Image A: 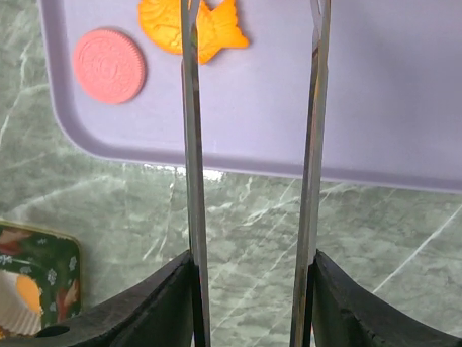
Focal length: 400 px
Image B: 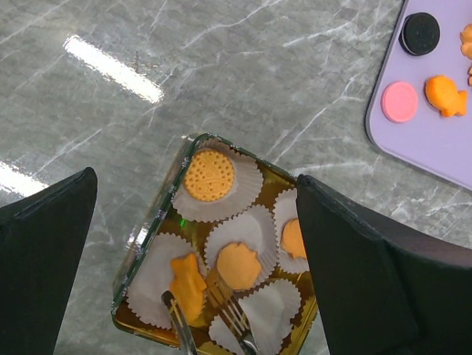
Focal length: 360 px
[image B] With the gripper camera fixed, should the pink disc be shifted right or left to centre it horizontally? left
